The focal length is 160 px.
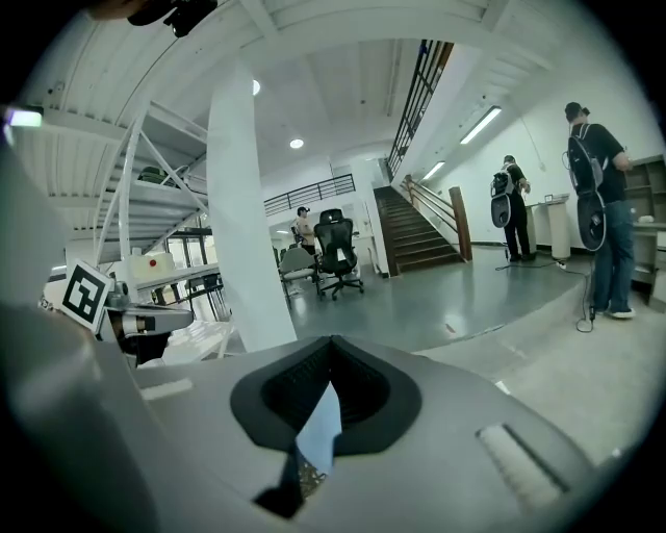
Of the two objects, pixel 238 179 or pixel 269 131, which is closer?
pixel 238 179

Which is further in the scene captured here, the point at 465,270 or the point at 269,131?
the point at 269,131

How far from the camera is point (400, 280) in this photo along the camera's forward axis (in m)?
2.115

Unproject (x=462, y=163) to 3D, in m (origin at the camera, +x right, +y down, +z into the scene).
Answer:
(3.143, -2.297, 2.756)

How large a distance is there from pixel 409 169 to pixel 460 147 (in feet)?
4.634

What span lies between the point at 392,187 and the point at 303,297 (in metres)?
5.142

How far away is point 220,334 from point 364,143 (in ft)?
24.914

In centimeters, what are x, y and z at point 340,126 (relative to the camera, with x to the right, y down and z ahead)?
(35.9, -517.1, 500.8)

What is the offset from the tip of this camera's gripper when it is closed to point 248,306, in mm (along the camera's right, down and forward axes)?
(-421, 189, 626)

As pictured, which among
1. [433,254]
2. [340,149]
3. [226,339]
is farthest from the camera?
[340,149]

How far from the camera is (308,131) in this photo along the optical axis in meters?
4.983

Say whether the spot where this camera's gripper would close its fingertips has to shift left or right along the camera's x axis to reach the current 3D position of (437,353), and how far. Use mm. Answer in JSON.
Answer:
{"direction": "right", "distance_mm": 593}

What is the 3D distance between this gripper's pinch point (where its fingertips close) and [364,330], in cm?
120.0

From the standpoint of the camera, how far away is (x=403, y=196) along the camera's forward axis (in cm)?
472.9

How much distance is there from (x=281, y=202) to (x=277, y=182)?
943 millimetres

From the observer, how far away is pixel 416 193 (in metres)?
3.956

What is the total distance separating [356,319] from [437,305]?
2.426ft

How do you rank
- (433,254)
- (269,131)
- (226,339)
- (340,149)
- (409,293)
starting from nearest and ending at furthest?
1. (226,339)
2. (409,293)
3. (433,254)
4. (269,131)
5. (340,149)

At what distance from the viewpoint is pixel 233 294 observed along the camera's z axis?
28.46 inches

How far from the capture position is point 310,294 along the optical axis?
2.525 meters

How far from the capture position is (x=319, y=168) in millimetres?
6091

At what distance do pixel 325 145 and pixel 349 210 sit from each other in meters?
3.103

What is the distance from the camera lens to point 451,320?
0.936 metres

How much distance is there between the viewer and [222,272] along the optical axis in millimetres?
719

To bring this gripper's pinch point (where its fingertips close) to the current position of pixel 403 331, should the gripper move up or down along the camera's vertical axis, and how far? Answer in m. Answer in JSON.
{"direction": "down", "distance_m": 0.463}

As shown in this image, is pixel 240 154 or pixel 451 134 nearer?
pixel 240 154

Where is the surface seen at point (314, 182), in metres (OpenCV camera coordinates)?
(-0.703, -3.225, 6.166)
